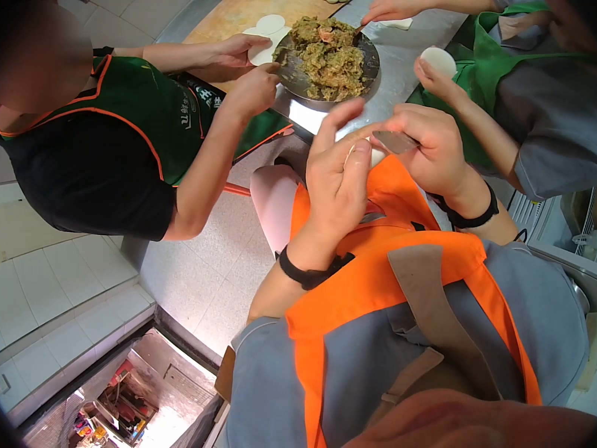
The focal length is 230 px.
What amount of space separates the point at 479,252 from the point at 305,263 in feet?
0.68

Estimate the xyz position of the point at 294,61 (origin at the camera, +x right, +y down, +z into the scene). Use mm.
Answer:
(-11, -365, 419)

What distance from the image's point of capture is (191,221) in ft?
1.25

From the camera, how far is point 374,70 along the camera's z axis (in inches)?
15.07

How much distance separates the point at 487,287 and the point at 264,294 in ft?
0.94

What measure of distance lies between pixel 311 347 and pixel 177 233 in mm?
305

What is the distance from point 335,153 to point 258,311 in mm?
246

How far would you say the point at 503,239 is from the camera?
22.6 cm

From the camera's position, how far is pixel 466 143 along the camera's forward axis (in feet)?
1.53

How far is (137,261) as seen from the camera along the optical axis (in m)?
1.32

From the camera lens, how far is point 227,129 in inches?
14.22

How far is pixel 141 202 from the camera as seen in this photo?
0.30 meters

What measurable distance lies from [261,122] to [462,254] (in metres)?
0.50

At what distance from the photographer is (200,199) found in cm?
37.5

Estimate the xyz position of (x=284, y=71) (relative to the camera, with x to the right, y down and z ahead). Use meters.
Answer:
(-0.031, -0.333, 0.422)

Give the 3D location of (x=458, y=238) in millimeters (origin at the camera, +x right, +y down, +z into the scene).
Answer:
(187, 15, 222)

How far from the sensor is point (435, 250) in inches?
8.59
